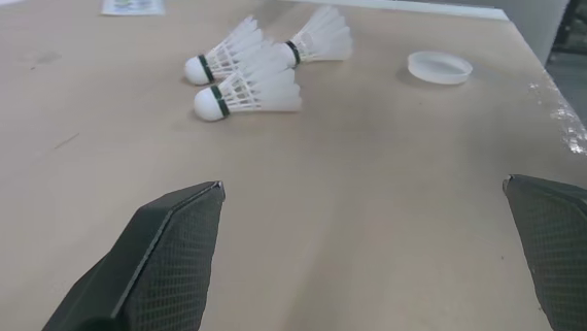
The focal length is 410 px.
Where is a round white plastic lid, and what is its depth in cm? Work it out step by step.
Location: (434, 67)
Edges: (408, 63), (470, 72)
Size in pixels = √((470 − 408)² + (72 − 63)²) = 63 px
Real size ≈ 6.3 cm
Depth = focal length × real size / size in pixels = 410 × 6.3 / 63 = 41.0 cm
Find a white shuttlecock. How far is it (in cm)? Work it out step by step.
Location: (211, 67)
Edges: (190, 81), (259, 31)
Size in pixels = √((259 − 190)² + (81 − 31)²) = 85 px
Real size ≈ 7.8 cm
Depth = focal length × real size / size in pixels = 410 × 7.8 / 85 = 37.6 cm
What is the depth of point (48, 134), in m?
0.290
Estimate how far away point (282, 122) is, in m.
0.328
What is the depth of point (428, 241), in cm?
21.8
